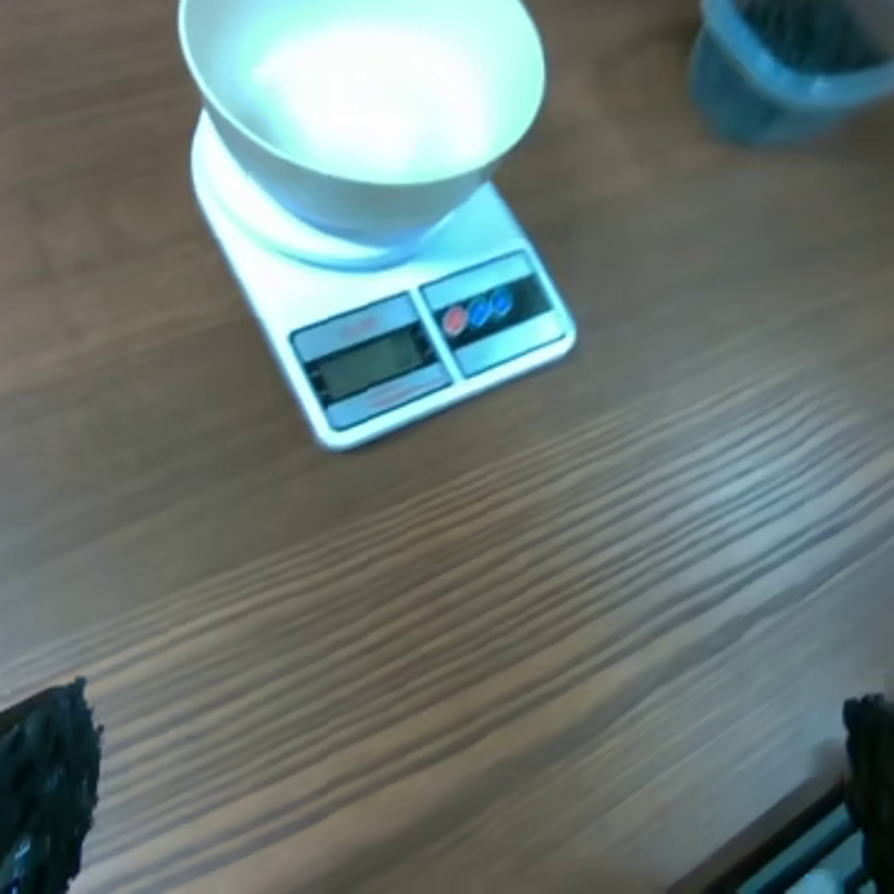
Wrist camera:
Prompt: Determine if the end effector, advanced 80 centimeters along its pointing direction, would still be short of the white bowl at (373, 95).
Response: no

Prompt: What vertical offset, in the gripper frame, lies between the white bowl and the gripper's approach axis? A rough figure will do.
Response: up by 5 centimeters

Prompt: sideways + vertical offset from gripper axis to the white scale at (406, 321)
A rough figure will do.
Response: left by 4 centimeters, down by 5 centimeters

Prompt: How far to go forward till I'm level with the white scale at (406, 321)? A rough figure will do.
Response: 33 centimeters

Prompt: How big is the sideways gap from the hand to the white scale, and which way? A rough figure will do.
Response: left by 4 centimeters

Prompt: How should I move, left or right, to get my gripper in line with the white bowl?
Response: left

